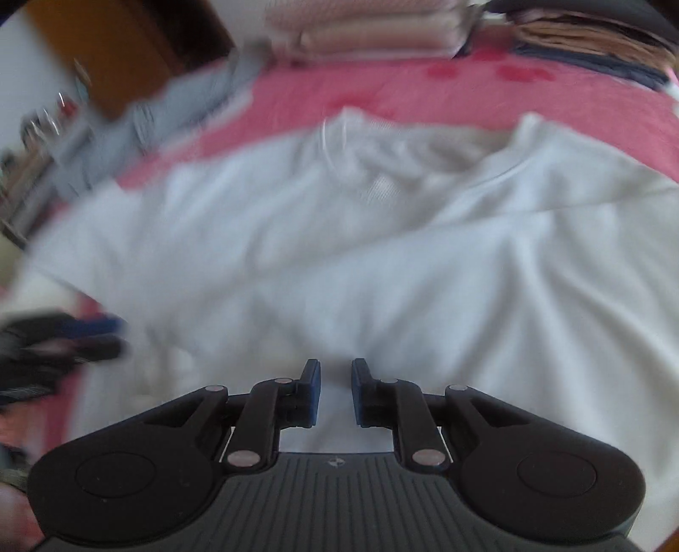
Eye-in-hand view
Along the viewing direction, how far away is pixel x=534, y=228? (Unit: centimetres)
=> 15.6 centimetres.
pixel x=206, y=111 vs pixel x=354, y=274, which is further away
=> Pixel x=206, y=111.
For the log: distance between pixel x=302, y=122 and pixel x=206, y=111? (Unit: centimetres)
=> 27.5 centimetres.
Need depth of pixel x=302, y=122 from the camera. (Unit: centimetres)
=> 33.7 centimetres.
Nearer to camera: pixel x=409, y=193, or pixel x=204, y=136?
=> Pixel x=409, y=193.
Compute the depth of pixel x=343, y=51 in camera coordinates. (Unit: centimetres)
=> 34.0 centimetres.
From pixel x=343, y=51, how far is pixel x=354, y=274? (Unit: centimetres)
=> 35.5 centimetres.
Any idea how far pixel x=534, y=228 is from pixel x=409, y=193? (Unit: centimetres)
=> 8.3 centimetres.
